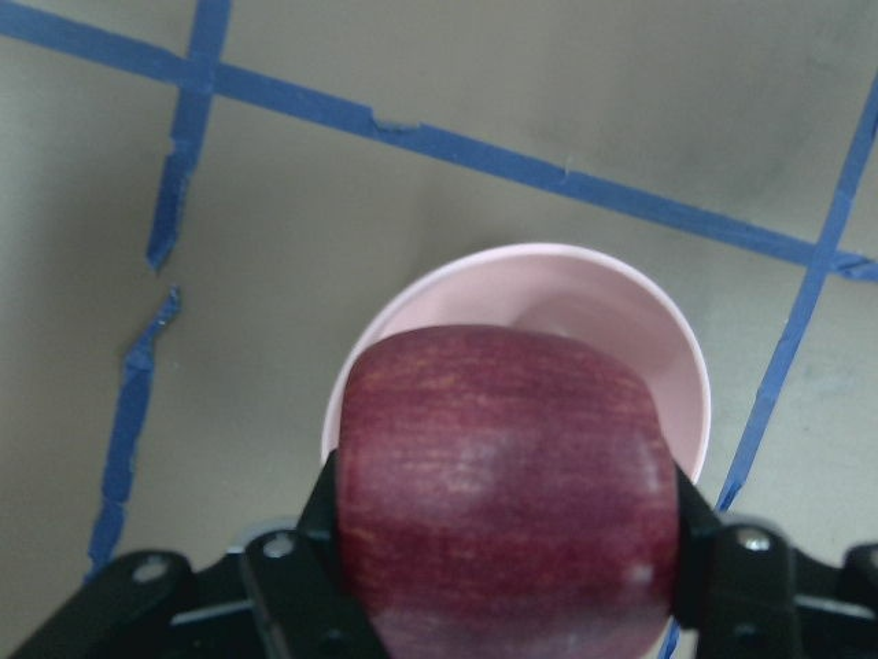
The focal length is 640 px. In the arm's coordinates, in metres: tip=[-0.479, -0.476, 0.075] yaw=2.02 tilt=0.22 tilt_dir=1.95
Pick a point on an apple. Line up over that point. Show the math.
Apple: at (508, 494)
Where the gripper would land: (496, 483)
Gap right in the image ~ -0.008 m
Gap up in the image ~ 0.016 m
Image right, in the arm's axes = (cos(yaw), sin(yaw)) = (cos(2.02), sin(2.02)) = (-0.434, 0.901)
Image up, in the arm's axes = (-sin(yaw), cos(yaw)) = (-0.901, -0.434)
Move = gap right * image right + gap up * image up = -0.008 * (-0.434, 0.901) + 0.016 * (-0.901, -0.434) = (-0.011, -0.014) m
Target = tip + move = (-0.479, -0.476) + (-0.011, -0.014) = (-0.490, -0.490) m
Length of the move = sqrt((-0.011)**2 + (-0.014)**2) = 0.018 m
Lined up to begin with (within 0.02 m)? 0.018 < 0.02, so yes
